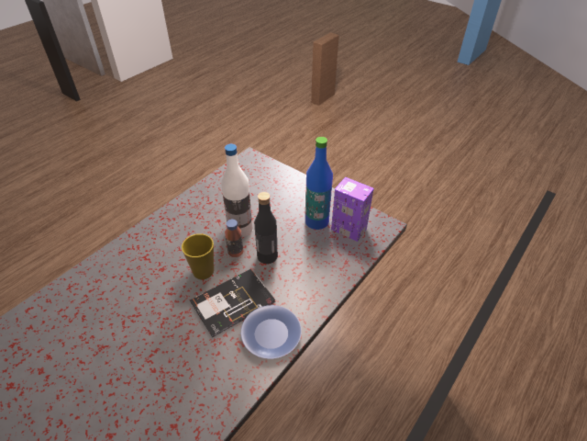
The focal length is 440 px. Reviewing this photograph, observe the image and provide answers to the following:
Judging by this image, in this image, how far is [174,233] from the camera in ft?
4.331

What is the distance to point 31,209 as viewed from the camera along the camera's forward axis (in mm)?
2494

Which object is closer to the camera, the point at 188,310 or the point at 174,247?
the point at 188,310

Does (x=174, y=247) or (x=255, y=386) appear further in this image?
(x=174, y=247)

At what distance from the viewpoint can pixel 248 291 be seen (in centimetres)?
115.7

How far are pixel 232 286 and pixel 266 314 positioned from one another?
0.428 ft

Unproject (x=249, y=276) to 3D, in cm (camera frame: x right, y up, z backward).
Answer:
(-12.2, -15.2, -119.4)

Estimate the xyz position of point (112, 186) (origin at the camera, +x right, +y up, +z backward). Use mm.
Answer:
(-1101, 209, -2645)

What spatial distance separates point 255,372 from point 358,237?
1.627 feet

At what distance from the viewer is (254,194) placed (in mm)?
1449

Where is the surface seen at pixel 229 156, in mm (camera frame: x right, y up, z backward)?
(-165, 165, -1128)

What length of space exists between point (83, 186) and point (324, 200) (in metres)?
1.952

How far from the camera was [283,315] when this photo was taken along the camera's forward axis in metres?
1.103

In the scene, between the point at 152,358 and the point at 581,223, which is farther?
the point at 581,223

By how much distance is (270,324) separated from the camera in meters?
1.093

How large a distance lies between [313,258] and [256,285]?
7.38 inches

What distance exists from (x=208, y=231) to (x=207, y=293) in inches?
9.47

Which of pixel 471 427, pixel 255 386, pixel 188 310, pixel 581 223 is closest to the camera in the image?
pixel 255 386

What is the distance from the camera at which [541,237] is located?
2352 millimetres

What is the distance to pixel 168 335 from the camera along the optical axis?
3.525 feet

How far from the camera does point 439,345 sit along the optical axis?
1.893 m

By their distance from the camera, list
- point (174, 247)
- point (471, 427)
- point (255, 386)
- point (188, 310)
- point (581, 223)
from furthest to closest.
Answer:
point (581, 223) > point (471, 427) > point (174, 247) > point (188, 310) > point (255, 386)

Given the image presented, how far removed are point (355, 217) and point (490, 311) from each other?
51.9 cm
